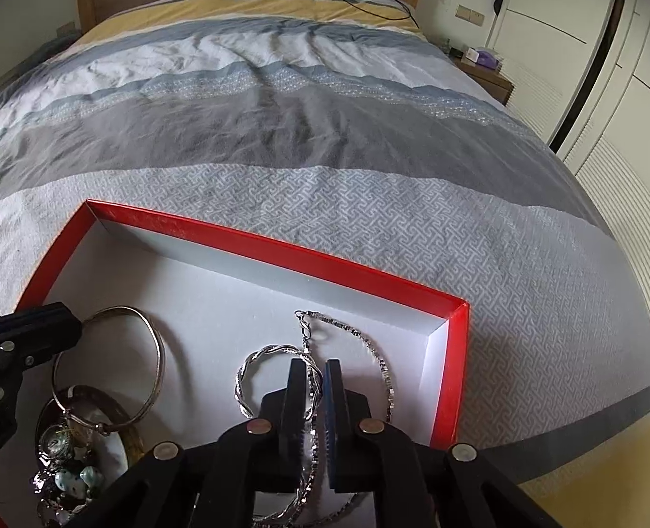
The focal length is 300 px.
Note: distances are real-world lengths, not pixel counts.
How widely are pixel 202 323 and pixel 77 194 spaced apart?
0.17 meters

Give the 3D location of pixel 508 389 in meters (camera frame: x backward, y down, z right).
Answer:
(-0.124, 0.063, 0.097)

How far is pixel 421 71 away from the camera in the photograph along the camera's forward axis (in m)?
0.44

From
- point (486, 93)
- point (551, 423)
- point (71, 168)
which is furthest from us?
point (486, 93)

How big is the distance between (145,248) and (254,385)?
0.321ft

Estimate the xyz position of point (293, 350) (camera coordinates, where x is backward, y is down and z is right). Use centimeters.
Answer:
(-13.0, 3.9, -1.4)

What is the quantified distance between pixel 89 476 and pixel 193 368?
0.266 feet

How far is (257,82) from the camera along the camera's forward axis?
30.0cm

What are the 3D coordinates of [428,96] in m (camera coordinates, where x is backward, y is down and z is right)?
(-0.349, -0.235, 0.144)

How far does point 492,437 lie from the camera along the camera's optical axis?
0.11 meters

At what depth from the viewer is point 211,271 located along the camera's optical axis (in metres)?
0.15

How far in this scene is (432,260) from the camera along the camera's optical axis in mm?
165

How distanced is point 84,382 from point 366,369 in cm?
14.3

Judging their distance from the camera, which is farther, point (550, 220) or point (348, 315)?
point (550, 220)

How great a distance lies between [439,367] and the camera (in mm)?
114

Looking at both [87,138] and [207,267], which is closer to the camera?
[207,267]

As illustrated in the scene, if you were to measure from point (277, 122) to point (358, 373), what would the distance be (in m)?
0.21

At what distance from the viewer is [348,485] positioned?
54mm

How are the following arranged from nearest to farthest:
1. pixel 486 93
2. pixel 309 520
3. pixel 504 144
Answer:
1. pixel 309 520
2. pixel 504 144
3. pixel 486 93

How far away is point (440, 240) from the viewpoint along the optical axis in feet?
0.57

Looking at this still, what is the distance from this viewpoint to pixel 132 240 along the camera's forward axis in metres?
0.14

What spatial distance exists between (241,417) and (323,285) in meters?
0.07

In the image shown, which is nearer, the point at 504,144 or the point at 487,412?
the point at 487,412
